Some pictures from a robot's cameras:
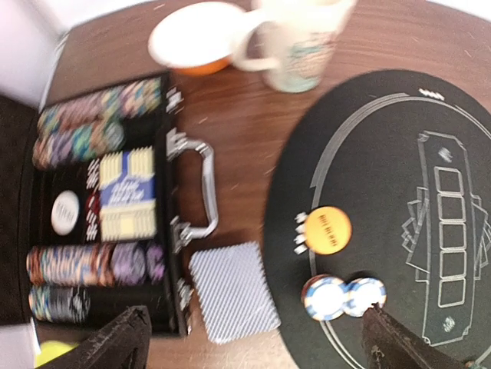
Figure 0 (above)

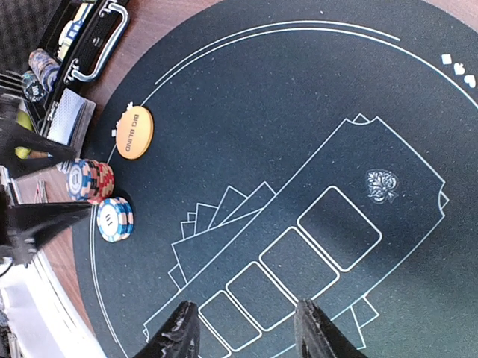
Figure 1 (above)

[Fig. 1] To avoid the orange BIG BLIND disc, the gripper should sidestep right.
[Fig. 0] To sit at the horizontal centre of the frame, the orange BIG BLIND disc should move left.
